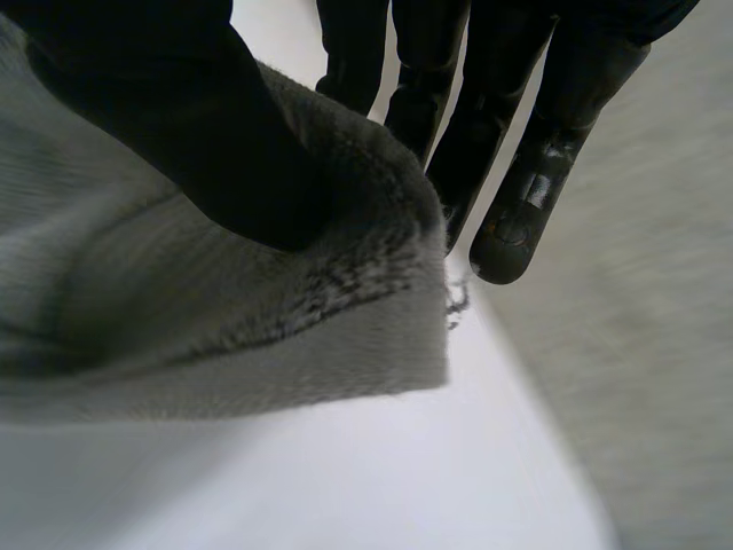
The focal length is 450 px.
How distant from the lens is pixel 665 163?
0.520 meters

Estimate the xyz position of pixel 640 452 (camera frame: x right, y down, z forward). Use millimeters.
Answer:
(365, 237, 587)

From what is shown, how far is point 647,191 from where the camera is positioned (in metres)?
0.535

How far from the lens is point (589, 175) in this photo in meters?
0.566

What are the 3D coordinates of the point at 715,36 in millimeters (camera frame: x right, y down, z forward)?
(377, -251, 479)

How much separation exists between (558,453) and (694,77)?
0.482 m

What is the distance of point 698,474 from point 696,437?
0.050m

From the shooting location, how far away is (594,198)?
1.858 feet

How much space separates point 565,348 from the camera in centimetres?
61.7

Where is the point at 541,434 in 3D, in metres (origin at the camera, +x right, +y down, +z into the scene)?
(0.237, 0.217, 0.596)

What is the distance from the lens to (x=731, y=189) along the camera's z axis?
19.37 inches

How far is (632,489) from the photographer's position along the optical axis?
60.0cm

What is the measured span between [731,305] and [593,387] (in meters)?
0.187

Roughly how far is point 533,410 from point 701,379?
0.655 feet

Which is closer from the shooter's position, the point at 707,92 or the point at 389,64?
the point at 707,92

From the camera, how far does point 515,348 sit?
0.656m

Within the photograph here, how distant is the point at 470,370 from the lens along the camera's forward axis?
55.8cm

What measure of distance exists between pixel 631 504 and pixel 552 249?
0.362 meters

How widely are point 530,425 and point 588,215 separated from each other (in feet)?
0.927
